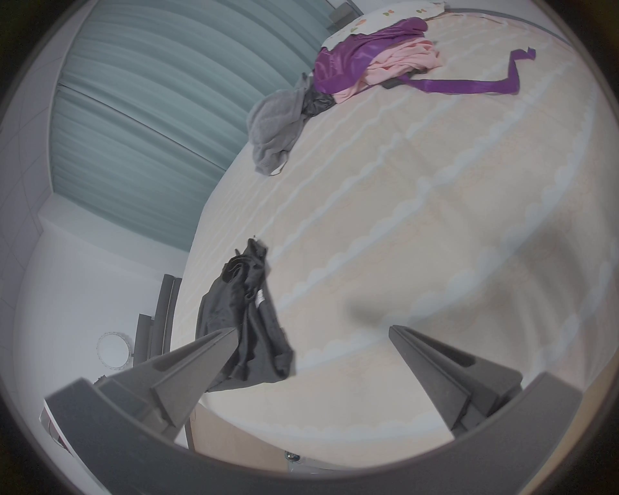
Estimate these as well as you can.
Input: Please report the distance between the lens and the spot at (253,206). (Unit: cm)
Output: 38.9 cm
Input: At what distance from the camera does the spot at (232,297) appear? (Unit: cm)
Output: 22.5 cm
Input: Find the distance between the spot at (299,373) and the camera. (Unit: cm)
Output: 14.8 cm
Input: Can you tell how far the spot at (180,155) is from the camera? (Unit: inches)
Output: 47.3 in
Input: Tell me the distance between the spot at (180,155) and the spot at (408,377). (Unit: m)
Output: 1.956 m
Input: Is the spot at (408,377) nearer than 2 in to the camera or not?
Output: no
